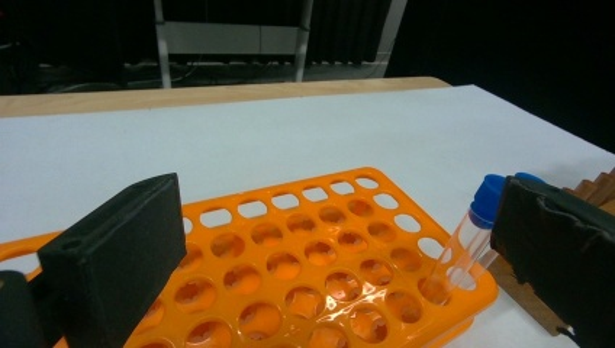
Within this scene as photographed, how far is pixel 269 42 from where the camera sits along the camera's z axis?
1.74 metres

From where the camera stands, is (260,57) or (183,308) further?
(260,57)

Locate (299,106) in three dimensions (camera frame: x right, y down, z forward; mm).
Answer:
(-11, -93, 431)

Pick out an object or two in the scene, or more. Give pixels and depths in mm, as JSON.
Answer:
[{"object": "rack", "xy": [305, 267], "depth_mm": 165}]

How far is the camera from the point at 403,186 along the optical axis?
1.057 ft

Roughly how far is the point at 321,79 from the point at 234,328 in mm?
2282

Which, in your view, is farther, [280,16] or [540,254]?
[280,16]

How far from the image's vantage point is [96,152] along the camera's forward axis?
28.6cm

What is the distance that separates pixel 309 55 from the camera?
7.861ft

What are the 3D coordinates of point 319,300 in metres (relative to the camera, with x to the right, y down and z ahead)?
(0.006, 0.062, 0.154)

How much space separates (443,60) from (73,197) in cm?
137.5

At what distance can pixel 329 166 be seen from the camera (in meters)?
0.33

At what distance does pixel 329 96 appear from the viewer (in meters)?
0.47

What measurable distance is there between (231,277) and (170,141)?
0.684 feet

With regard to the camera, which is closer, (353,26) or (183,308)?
(183,308)

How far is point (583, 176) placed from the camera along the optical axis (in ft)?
1.32

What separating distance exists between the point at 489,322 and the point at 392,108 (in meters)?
0.34

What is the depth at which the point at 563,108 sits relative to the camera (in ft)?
2.92
